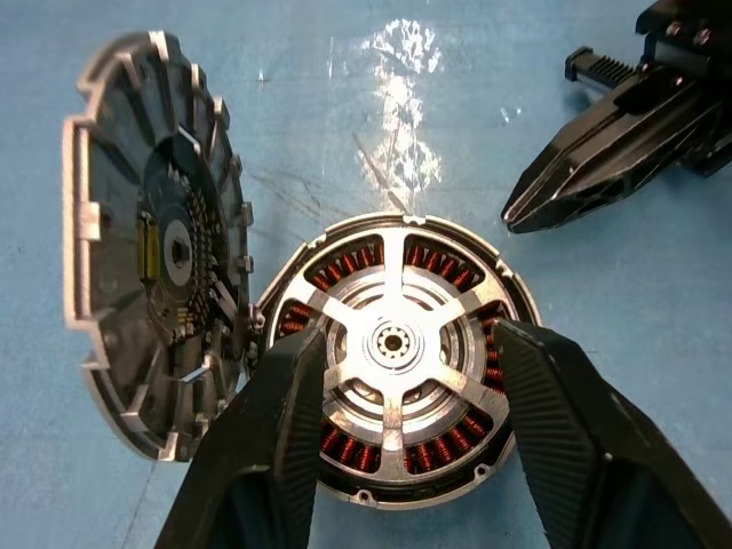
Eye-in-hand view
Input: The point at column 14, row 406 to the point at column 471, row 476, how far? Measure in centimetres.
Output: 18.9
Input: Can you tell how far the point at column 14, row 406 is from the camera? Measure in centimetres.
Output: 18.9
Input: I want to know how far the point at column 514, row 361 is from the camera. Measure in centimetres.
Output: 9.8
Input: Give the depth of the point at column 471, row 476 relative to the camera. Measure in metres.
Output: 0.131
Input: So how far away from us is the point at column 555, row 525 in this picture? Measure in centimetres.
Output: 7.6
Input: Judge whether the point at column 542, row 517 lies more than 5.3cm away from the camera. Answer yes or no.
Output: Yes
